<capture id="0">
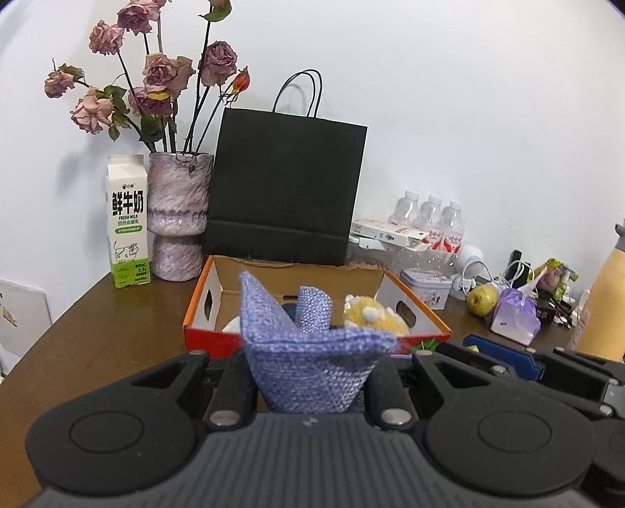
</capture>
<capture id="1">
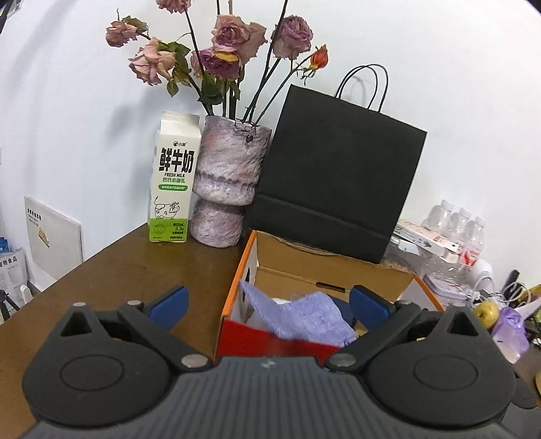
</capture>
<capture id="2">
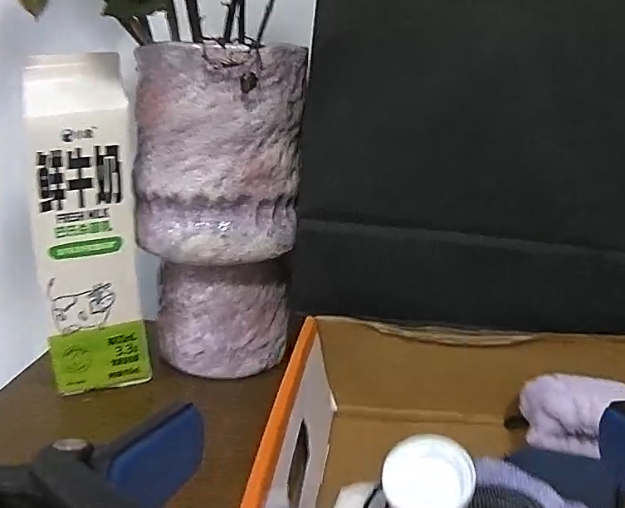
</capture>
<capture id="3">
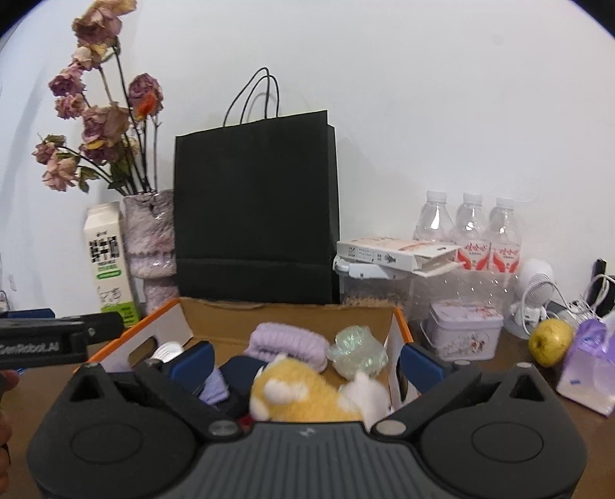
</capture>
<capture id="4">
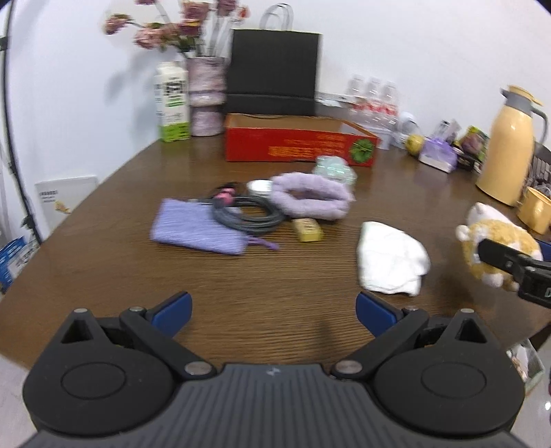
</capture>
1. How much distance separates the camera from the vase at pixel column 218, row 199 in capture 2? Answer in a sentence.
It's roughly 0.405 m from the lens.
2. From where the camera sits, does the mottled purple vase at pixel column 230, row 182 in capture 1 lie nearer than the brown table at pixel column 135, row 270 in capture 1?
no
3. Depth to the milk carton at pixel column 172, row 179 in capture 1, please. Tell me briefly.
Looks like 0.408 m.
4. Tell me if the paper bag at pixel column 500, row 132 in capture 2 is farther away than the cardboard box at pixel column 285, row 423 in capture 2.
yes
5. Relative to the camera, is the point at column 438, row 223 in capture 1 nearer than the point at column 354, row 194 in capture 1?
no
